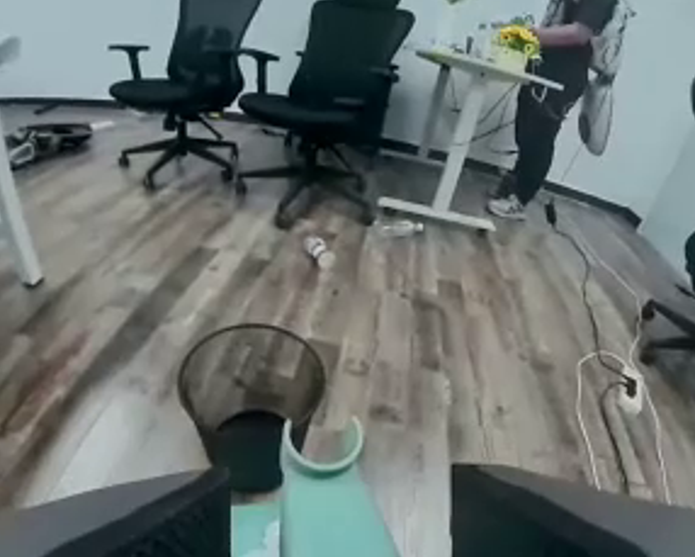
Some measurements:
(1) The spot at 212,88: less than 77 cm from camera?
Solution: no
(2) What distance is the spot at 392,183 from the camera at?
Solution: 210.8 cm
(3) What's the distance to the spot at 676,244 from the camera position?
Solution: 216.8 cm
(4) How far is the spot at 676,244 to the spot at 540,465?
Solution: 248.7 cm
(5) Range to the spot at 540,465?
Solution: 79.0 cm
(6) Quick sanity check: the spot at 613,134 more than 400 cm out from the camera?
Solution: no
